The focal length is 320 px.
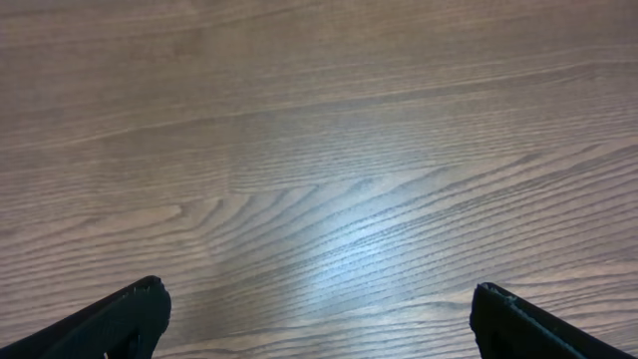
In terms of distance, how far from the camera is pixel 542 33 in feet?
1.308

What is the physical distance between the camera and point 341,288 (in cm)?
29.1

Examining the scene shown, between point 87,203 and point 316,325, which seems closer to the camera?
point 316,325

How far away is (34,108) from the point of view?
333 mm

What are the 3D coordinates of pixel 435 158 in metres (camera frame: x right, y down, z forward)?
(0.119, -0.023, 0.337)

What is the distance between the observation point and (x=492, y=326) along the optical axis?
0.085 meters

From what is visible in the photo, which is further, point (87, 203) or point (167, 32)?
point (167, 32)

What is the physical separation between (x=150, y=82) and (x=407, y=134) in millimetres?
283

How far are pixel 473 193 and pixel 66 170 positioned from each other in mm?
403

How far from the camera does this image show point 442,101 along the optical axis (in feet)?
1.178

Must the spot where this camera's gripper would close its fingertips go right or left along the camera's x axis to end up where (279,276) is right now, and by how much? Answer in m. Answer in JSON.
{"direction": "left", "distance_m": 0.036}

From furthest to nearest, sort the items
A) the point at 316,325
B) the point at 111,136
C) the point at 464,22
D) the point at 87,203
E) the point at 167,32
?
the point at 464,22 > the point at 167,32 > the point at 111,136 > the point at 87,203 > the point at 316,325

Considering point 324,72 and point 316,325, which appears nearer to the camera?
point 316,325

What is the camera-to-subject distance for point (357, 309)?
0.937 feet

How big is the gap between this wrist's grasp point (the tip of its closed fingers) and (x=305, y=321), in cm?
20.5

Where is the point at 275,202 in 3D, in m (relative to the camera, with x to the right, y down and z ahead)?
(-0.043, 0.021, 0.313)

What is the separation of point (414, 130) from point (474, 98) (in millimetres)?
84

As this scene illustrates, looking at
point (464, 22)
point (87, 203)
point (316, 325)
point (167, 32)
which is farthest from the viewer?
point (464, 22)

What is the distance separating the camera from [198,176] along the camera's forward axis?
0.318 m

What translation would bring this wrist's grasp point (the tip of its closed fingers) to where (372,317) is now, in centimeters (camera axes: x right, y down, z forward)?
(4.7, 8.7, 18.9)

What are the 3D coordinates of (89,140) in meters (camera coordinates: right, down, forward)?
(-0.234, -0.041, 0.325)

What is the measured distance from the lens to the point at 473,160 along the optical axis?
0.338 metres

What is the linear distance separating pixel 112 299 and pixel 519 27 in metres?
0.492

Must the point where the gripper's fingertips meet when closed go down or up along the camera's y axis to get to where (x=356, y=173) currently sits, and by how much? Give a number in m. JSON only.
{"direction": "up", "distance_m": 0.041}

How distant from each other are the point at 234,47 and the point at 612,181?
43.5cm

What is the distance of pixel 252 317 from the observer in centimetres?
27.9

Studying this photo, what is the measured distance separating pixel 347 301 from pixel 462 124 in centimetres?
22.3
